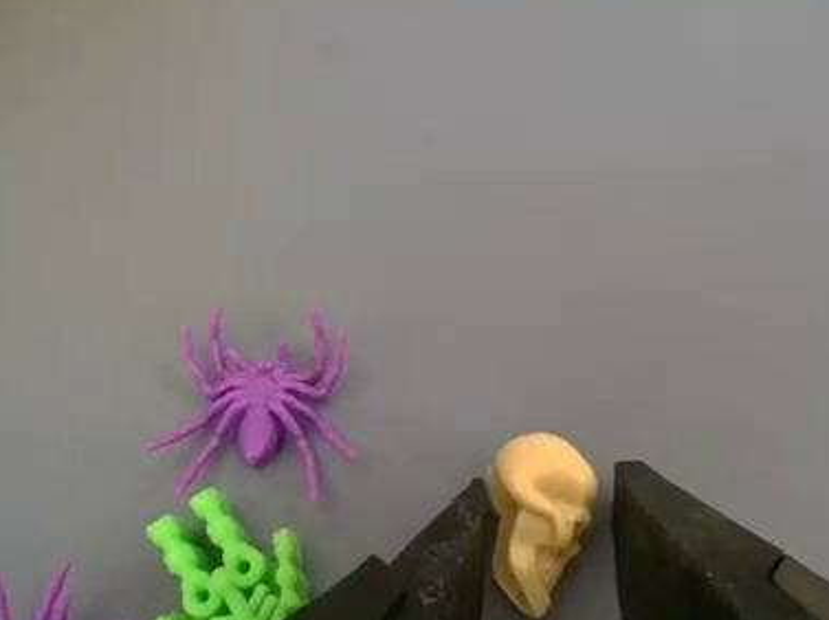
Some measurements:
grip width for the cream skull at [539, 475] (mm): 12
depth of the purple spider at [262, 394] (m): 0.11
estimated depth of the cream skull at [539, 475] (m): 0.10
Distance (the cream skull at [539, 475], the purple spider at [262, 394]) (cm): 4
